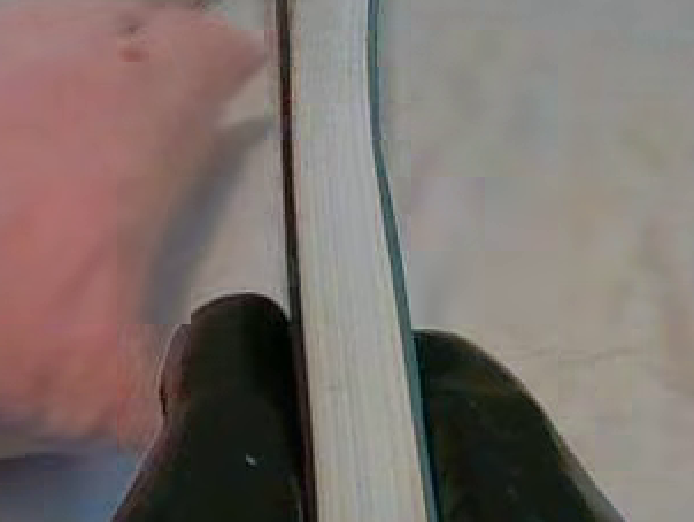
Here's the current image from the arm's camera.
I want to know how far the spot at <614, 97> is from the camera.
642 mm
Depth to the book at <341, 196>, please.
82 mm
How far is the spot at <175, 433> from me, looking through this camera?
69 mm
Please tell me the depth of the spot at <589, 272> as seen from the camera.
479 mm
Along the camera's optical axis, how much farther is the spot at <182, 86> than the spot at <366, 417>?
453 mm
depth of the spot at <306, 49>
94 mm
In this picture, how far from the camera is the spot at <359, 132>?
87 mm
